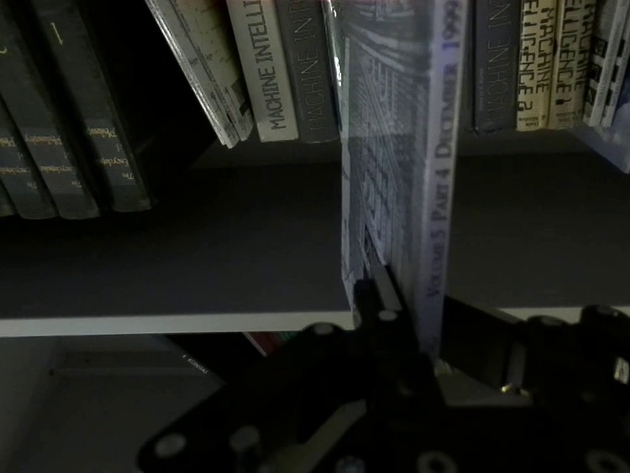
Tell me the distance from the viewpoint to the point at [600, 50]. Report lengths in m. 0.389 meters
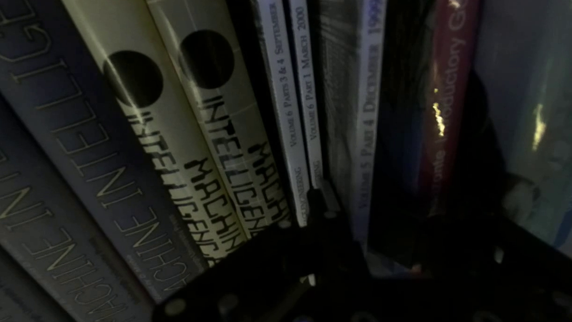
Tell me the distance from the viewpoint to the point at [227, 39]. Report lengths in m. 0.134 meters
